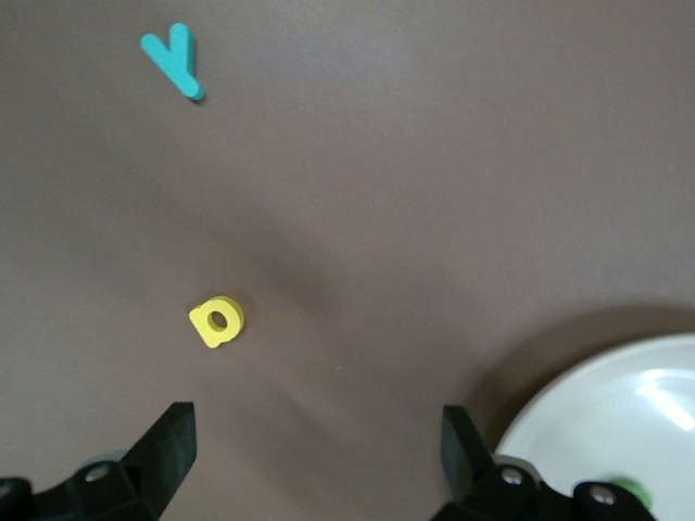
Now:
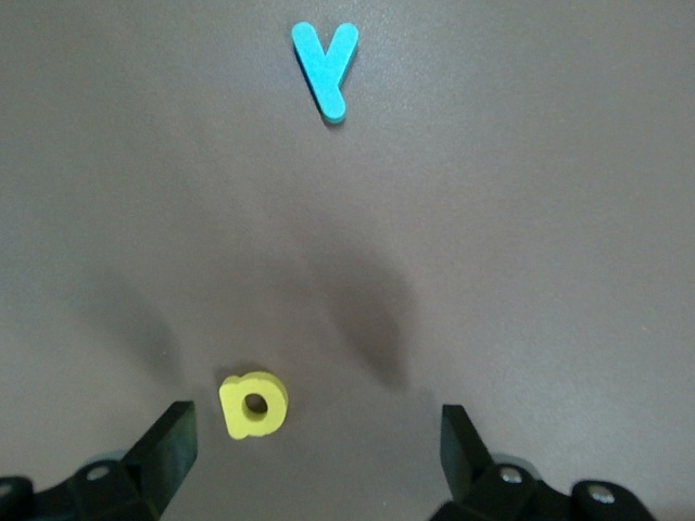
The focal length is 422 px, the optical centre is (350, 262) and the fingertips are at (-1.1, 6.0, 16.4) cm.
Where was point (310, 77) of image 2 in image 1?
[165, 72]
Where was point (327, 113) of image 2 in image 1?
[186, 94]
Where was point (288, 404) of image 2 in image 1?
[241, 315]
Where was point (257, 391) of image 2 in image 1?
[216, 309]
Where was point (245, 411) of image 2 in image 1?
[212, 325]
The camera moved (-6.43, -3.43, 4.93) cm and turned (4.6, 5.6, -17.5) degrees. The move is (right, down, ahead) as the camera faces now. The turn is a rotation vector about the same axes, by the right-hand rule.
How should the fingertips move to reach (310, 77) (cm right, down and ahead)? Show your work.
In image 1: (165, 72)
Lens distortion: small
Corrected for the turn = (165, 72) rotated by (-4.6, -5.6, 17.5) degrees = (185, 52)
Disparity in x = 185 - 310 = -125 px
Pixels from centre = 185 - 350 = -165 px
Depth = (focal length × move right - pixels from centre × move ahead) / disparity = (422 × (-6.43) - (-165) × 4.93) / (-125) = (-2713.46 - (-813.45)) / (-125) = -1900.01 / (-125) = 15.2 cm
Right of the camera = (x - centre x) × depth / focal length = (310 - 350) × 15.2 / 422 = -1.4 cm
Down from the camera = (y - centre y) × depth / focal length = (77 - 262) × 15.2 / 422 = -6.7 cm
From the fingertips = (right, down, depth) - fingertips = (-1.4, -6.7, 15.2) - (-1.1, 6.0, 16.4) = (-0.3, -12.7, -1.2) cm
Is that point where the fingertips would close? no
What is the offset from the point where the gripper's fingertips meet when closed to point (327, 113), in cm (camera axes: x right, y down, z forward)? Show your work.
In image 1: (186, 94)
Lens distortion: small
Corrected for the turn = (186, 94) rotated by (-4.6, -5.6, 17.5) degrees = (198, 79)
Disparity in x = 198 - 327 = -129 px
Pixels from centre = 198 - 350 = -152 px
Depth = (focal length × move right - pixels from centre × move ahead) / disparity = (422 × (-6.43) - (-152) × 4.93) / (-129) = (-2713.46 - (-749.36)) / (-129) = -1964.1 / (-129) = 15.2 cm
Right of the camera = (x - centre x) × depth / focal length = (327 - 350) × 15.2 / 422 = -0.8 cm
Down from the camera = (y - centre y) × depth / focal length = (113 - 262) × 15.2 / 422 = -5.4 cm
From the fingertips = (right, down, depth) - fingertips = (-0.8, -5.4, 15.2) - (-1.1, 6.0, 16.4) = (0.3, -11.4, -1.2) cm
Is that point where the fingertips would close? no
